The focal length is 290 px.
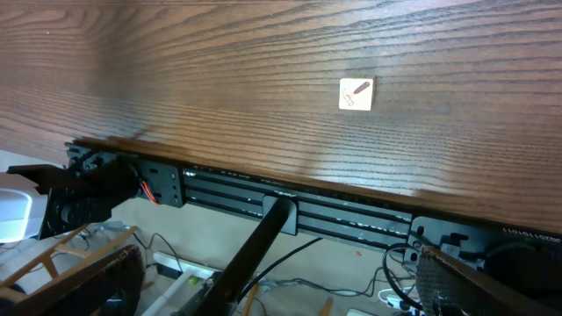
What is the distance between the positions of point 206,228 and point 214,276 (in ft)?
1.172

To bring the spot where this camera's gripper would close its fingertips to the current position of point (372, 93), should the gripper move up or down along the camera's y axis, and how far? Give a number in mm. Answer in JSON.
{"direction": "up", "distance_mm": 95}

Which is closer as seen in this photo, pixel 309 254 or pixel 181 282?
pixel 309 254

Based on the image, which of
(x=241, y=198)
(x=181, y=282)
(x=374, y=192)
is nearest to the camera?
(x=374, y=192)

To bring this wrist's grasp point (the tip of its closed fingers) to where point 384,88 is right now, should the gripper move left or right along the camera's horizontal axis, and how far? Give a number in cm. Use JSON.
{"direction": "right", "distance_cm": 10.7}

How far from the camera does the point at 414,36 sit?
10.28 inches

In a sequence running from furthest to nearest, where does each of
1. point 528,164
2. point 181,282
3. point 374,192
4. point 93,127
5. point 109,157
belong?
point 181,282, point 93,127, point 109,157, point 374,192, point 528,164

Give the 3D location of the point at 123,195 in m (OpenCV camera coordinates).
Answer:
(-0.223, 0.055, 0.408)

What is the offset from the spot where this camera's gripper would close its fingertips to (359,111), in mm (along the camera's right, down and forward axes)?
(87, -83, 209)

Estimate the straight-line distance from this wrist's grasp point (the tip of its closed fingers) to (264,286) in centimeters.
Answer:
178.9

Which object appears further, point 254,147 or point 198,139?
point 198,139

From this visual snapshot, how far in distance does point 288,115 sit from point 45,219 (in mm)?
294

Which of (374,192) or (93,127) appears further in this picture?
(93,127)

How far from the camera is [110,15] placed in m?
0.381

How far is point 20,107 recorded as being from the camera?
1.752ft

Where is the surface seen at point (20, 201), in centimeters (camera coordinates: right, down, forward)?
(-26.1, 4.5, 28.6)

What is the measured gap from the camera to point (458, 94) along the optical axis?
10.38 inches

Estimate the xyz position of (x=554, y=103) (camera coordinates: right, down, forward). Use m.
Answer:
(0.234, -0.046, 0.240)

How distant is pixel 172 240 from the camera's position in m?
1.919

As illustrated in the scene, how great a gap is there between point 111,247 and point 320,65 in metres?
2.119

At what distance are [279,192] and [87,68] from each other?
1.155ft

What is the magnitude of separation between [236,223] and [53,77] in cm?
127.6

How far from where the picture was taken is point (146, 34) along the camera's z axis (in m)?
0.370

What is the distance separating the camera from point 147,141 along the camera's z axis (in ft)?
1.438

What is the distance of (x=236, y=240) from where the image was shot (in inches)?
66.13

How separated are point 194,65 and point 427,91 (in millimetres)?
269

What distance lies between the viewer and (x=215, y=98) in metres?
0.365
